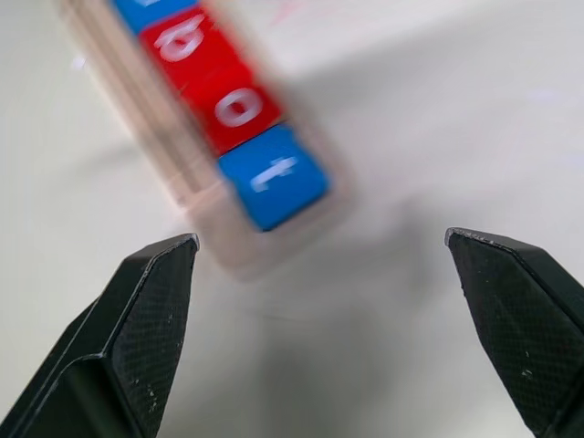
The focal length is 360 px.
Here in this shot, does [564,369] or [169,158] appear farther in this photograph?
[169,158]

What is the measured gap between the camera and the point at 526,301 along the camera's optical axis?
6.9cm

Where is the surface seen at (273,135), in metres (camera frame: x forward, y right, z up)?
(0.131, -0.005, 0.030)

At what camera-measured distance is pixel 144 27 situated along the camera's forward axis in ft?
0.44

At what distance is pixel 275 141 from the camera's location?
0.13 m

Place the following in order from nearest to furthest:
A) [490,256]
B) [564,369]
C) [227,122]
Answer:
[564,369]
[490,256]
[227,122]

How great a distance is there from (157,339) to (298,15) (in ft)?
0.52

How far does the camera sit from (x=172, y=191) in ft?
0.46

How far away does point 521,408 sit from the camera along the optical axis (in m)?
0.07

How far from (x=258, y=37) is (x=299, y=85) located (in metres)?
0.03

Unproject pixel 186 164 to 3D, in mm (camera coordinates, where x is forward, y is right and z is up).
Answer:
(140, -39, 21)

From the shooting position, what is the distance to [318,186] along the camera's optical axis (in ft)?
0.43

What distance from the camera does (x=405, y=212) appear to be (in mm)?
149

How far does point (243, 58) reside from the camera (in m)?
0.14

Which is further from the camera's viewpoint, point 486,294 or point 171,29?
point 171,29

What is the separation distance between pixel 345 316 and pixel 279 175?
59mm

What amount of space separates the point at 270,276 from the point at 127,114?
0.286 feet

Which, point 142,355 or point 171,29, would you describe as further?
point 171,29

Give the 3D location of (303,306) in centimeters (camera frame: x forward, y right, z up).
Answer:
(13.6, 0.6, -3.3)

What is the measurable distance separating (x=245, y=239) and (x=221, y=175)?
0.03m

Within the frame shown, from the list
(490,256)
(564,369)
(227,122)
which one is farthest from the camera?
(227,122)

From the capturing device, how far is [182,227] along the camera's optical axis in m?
0.14
